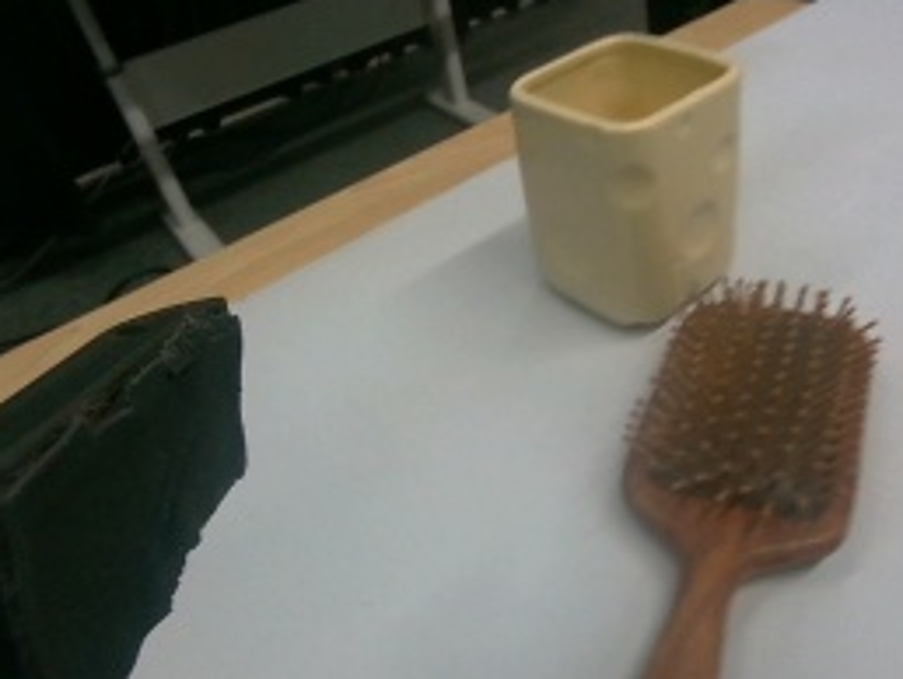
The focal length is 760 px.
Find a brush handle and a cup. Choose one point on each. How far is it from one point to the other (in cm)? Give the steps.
Brush handle: at (694, 649), depth ≈ 23.2 cm
Cup: at (631, 99), depth ≈ 38.1 cm
Offset in the image plane ≈ 20.8 cm
Depth offset = 38.1 - 23.2 = 14.9 cm
Distance = √(offset in the image plane² + depth offset²) = √(20.8² + 14.9²) = 25.6 cm
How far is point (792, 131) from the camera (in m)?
0.506
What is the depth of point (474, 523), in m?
0.299
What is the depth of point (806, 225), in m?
0.422
